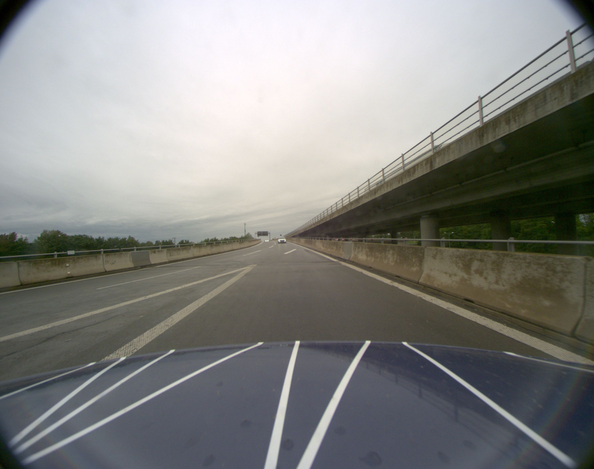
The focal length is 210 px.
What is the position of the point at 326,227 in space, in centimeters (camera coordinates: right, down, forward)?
(568, -182, 4207)

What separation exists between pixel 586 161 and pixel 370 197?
973cm

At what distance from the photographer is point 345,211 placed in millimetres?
21562

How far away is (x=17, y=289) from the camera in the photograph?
8.46 metres

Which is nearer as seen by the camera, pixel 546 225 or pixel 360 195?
pixel 360 195

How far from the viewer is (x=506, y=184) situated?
9.59 metres

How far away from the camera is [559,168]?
773cm

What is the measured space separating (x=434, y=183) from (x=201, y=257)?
63.0 feet

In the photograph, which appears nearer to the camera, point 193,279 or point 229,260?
point 193,279

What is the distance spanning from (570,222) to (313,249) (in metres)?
23.5

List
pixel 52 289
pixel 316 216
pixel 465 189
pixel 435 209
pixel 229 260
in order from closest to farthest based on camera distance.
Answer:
1. pixel 52 289
2. pixel 465 189
3. pixel 435 209
4. pixel 229 260
5. pixel 316 216

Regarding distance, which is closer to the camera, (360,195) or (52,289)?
(52,289)

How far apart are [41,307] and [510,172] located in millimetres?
16442

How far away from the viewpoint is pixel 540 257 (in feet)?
222

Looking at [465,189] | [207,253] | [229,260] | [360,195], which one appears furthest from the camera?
[207,253]

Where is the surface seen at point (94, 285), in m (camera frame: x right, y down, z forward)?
(-8.66, 2.09, 8.87)

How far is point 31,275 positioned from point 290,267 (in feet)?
37.0

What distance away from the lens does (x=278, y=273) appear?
9.71 metres

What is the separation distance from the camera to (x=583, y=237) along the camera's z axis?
194 ft

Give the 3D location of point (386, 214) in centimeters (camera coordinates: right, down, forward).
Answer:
(863, -213, 2033)

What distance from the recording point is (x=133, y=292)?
725cm

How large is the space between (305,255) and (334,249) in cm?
337

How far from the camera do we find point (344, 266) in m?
10.8
